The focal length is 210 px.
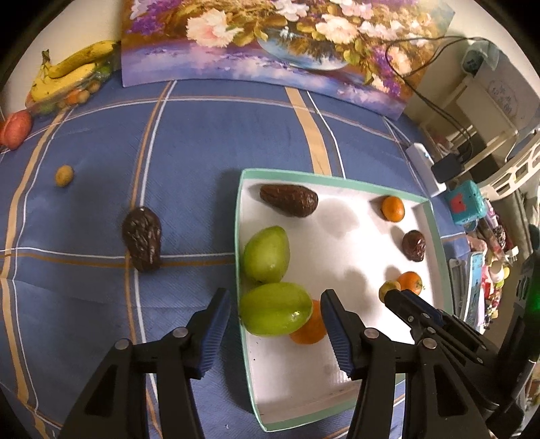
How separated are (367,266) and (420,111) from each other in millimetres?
593

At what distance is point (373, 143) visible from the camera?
30.7 centimetres

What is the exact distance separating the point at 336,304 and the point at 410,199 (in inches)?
10.05

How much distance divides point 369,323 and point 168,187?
254 millimetres

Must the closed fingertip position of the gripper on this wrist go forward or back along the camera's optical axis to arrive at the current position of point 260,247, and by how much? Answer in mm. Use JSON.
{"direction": "forward", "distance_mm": 23}

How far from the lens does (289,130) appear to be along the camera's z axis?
249 millimetres

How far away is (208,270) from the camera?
0.172 m

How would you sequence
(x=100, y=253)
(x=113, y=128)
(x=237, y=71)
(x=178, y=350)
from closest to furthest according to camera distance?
1. (x=178, y=350)
2. (x=100, y=253)
3. (x=113, y=128)
4. (x=237, y=71)

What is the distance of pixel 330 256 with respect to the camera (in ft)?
0.681

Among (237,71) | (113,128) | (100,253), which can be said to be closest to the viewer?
(100,253)

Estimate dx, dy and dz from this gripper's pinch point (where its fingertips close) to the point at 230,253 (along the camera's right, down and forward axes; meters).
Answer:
(-0.038, -0.020, 0.052)

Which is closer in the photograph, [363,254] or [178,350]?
[178,350]

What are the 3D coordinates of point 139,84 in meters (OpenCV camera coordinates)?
(-0.225, -0.258, 0.222)

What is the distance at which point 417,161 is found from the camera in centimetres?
32.9

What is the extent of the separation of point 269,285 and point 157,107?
0.272 m

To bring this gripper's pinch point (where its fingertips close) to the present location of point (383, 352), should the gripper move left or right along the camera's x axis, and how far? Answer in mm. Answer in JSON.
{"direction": "right", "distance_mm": 41}

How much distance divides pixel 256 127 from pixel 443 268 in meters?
0.336

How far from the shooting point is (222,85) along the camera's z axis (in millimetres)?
259

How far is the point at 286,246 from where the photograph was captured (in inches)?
6.50

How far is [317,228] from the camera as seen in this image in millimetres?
214

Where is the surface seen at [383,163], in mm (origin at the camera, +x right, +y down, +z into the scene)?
(184, -122, 293)

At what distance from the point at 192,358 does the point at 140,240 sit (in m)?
0.115

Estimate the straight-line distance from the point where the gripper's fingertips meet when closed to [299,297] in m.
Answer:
0.018

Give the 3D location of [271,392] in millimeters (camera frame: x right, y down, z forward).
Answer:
(-1, 139, 148)

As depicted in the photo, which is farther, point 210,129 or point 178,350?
point 210,129

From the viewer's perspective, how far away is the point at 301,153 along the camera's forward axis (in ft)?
0.784

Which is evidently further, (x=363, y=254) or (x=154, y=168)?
(x=363, y=254)
